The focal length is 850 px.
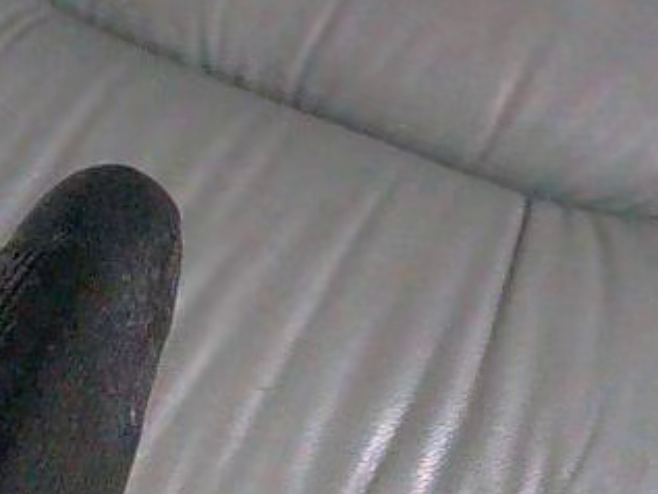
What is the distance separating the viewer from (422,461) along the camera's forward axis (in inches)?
12.14

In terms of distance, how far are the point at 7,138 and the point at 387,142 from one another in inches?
6.71

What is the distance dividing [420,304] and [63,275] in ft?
0.863

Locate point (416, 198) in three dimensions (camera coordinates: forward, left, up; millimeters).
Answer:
(363, -38, 21)

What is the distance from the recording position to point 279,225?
355 mm

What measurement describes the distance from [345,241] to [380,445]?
8.4 cm

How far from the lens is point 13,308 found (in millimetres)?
74

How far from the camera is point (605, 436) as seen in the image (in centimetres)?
30.5

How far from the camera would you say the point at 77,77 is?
15.72 inches

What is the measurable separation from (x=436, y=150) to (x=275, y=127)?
76 mm

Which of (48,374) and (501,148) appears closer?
(48,374)

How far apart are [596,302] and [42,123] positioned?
0.831 feet

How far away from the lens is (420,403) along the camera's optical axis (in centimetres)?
31.6

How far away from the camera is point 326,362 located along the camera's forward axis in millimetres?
325

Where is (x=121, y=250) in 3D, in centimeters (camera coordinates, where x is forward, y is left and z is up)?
(8.8, 2.1, 0.0)

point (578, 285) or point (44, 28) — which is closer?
point (578, 285)

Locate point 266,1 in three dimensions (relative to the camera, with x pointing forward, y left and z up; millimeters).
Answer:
(408, 31, 121)

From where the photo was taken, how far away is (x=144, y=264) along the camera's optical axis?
9.2cm

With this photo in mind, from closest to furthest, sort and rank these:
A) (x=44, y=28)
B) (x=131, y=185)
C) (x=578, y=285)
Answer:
(x=131, y=185)
(x=578, y=285)
(x=44, y=28)

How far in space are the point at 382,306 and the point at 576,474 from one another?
9.4 cm

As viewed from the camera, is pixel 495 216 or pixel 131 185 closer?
pixel 131 185

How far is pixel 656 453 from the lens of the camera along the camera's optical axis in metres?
0.301

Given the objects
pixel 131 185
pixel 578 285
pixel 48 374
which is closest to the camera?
pixel 48 374
